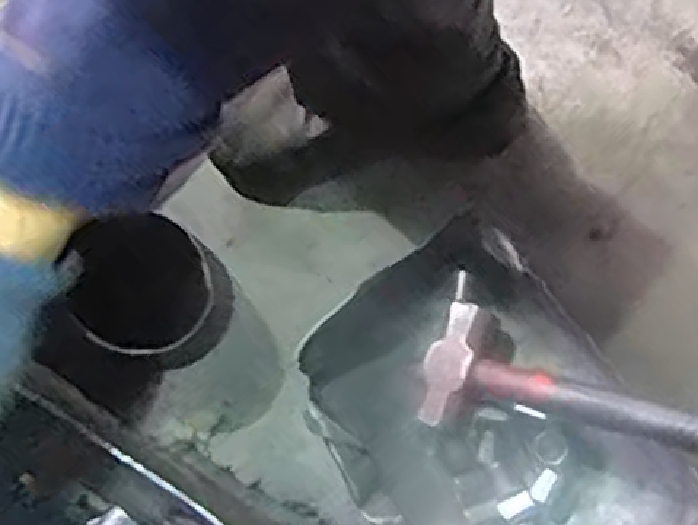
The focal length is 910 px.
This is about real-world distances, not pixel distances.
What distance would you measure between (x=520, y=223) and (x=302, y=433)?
243 mm

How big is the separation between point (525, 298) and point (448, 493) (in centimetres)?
16.4

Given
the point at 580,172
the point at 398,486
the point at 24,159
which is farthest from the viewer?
the point at 580,172

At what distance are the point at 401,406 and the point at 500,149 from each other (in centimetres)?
23.1

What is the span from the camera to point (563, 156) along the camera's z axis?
0.752m

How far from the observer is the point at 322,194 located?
2.527 ft

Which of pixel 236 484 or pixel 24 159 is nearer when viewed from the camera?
pixel 24 159

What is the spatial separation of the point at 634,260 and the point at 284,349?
0.295 m

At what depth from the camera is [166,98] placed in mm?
305

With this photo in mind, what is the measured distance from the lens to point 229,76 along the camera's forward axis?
31.7 cm

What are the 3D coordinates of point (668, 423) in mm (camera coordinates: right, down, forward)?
(214, 107, 590)

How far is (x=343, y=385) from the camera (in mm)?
704

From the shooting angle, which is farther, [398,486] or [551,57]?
[551,57]

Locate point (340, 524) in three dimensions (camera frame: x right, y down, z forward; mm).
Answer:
(-7, 202, 696)

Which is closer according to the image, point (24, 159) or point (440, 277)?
point (24, 159)

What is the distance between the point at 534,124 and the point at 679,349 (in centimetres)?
22.2

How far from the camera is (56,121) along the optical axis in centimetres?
28.9

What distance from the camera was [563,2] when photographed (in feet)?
2.629

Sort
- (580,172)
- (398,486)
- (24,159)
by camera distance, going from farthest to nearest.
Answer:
1. (580,172)
2. (398,486)
3. (24,159)

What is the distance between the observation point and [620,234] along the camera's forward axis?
28.76 inches

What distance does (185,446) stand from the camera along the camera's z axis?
0.732m

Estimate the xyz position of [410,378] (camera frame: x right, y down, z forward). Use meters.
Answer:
(0.048, 0.090, 0.708)

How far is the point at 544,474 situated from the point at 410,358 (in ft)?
0.450
